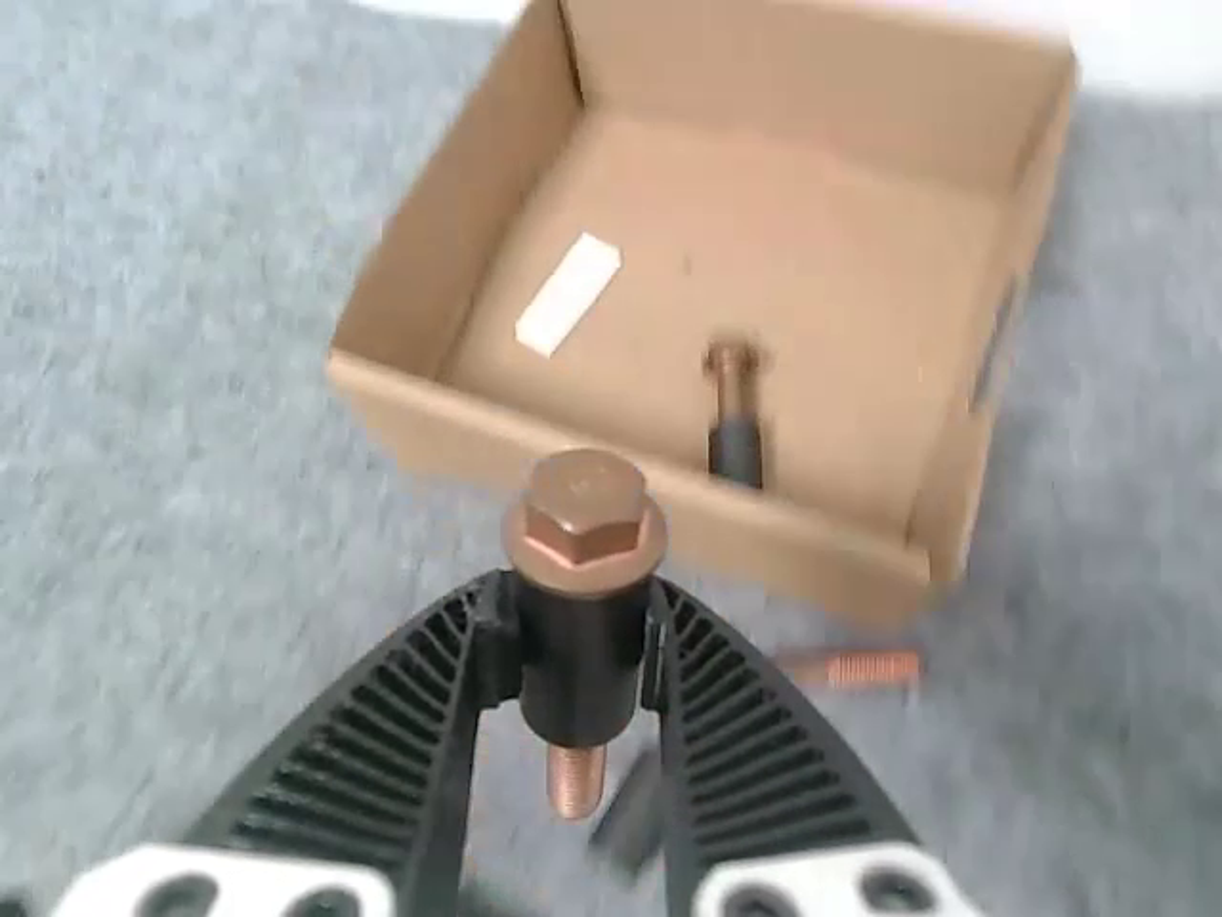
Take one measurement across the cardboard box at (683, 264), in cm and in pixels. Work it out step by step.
Physical span ≈ 20.3 cm
Opposite edges: (408, 198), (1000, 341)
Span in the image = √((1000 − 408)² + (341 − 198)²) = 609 px
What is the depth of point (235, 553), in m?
0.310
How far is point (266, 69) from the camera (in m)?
0.417
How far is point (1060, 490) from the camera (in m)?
0.291
